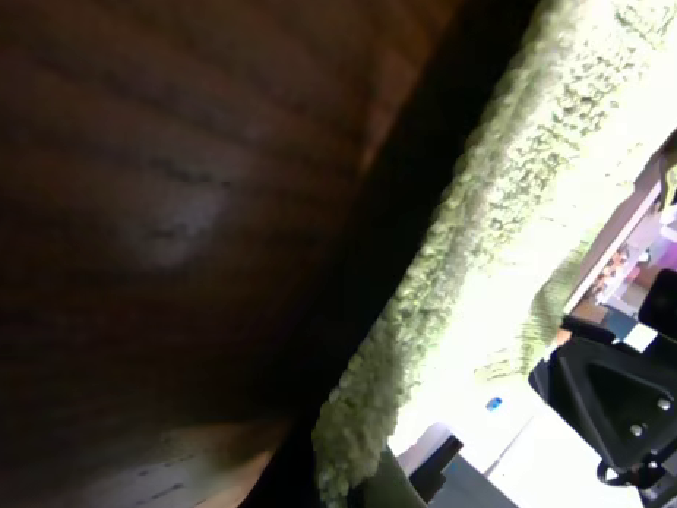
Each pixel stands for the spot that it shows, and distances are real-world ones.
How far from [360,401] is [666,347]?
0.953 feet

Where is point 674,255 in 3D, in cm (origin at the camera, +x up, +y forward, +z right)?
(-0.5, 157.8, 110.7)

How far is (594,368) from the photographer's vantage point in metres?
0.278

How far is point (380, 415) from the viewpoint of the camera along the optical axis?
76 mm

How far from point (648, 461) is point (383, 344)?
286mm

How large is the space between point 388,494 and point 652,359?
0.285m

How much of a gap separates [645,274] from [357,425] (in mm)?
1950

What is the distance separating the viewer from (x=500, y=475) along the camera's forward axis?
335.8 cm

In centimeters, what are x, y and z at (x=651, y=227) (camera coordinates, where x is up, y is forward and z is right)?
(6.7, 122.3, 79.7)

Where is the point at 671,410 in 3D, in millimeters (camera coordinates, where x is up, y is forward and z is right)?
(-87, 266, 186)

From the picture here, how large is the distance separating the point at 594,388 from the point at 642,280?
172.0cm

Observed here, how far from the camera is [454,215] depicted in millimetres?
87

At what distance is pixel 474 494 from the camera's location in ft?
10.879

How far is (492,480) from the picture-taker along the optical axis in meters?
3.353

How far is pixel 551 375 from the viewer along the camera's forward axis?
0.966 ft

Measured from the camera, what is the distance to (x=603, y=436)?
272 millimetres

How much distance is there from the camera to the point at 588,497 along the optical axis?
3.150 meters
